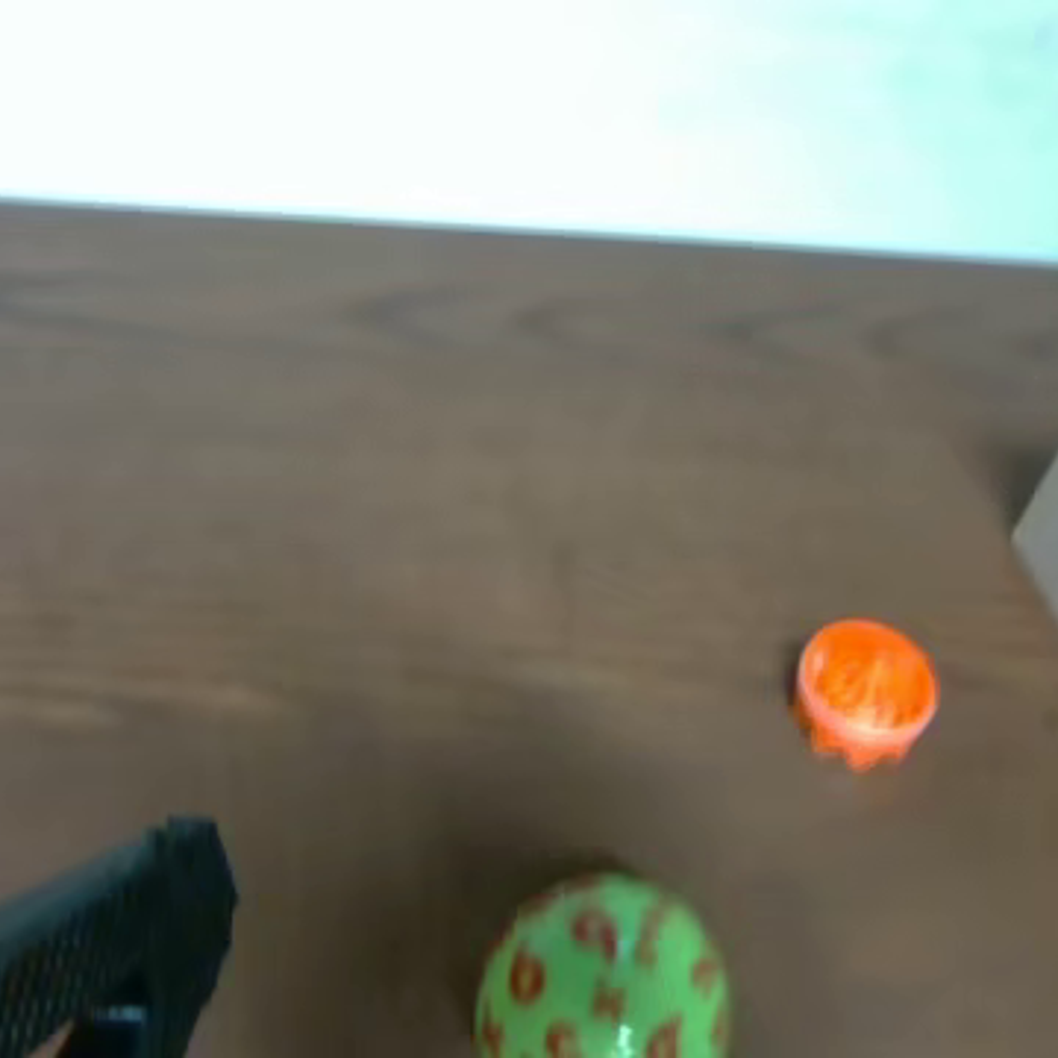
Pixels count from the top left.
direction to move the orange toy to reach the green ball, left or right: left
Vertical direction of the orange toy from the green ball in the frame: up
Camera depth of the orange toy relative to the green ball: farther.
